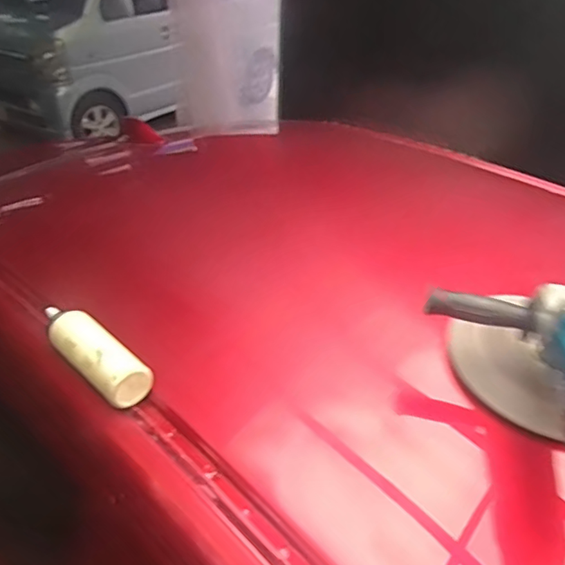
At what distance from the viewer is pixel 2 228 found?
139.3cm

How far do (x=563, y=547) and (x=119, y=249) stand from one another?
3.163 feet

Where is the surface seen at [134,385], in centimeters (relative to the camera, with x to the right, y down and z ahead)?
(-17.0, 11.9, 59.3)

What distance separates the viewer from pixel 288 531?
502 mm

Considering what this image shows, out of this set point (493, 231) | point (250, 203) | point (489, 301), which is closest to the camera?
point (489, 301)

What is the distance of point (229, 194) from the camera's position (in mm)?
1339

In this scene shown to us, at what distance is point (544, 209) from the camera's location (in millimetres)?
1124

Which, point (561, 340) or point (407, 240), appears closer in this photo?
point (561, 340)

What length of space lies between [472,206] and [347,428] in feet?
2.737

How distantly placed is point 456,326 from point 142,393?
39.9 cm

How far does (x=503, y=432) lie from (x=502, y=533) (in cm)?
12.5

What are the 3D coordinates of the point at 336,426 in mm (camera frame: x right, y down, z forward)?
(60, 159, 557)

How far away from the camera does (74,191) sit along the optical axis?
1.467m

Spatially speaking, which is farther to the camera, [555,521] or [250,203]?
[250,203]

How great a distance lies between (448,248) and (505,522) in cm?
75.8

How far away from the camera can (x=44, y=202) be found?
4.658 ft

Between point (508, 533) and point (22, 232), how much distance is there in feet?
4.478

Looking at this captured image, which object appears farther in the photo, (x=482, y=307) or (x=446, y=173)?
(x=446, y=173)

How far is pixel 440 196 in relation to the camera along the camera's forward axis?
128.7 cm

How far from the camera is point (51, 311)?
680 mm

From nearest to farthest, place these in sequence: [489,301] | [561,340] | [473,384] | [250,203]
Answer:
[561,340] → [489,301] → [473,384] → [250,203]

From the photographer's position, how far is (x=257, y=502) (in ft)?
1.715

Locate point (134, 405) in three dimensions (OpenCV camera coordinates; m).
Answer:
(-0.176, 0.148, 0.616)
